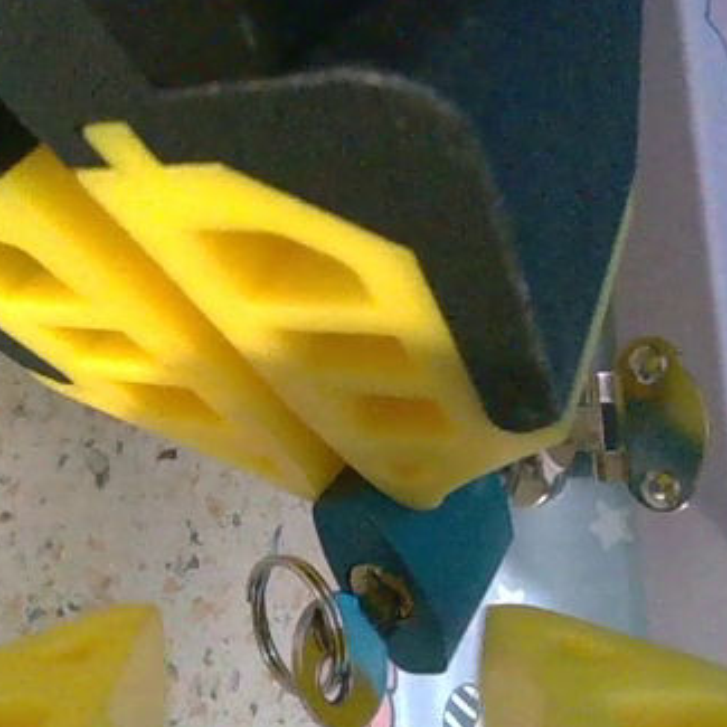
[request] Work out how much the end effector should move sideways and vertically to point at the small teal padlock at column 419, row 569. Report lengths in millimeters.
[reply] right 10, up 8
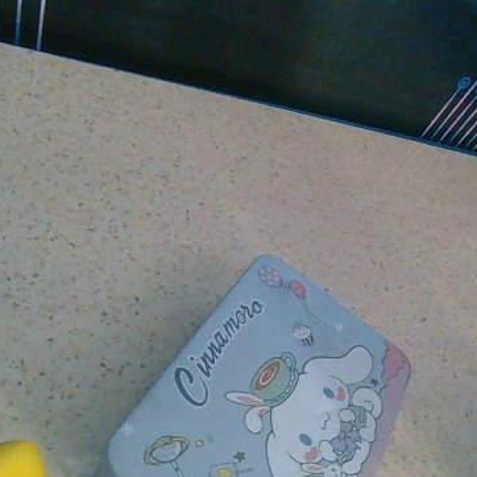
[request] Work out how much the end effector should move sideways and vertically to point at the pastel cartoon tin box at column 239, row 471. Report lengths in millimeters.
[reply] left 28, down 124
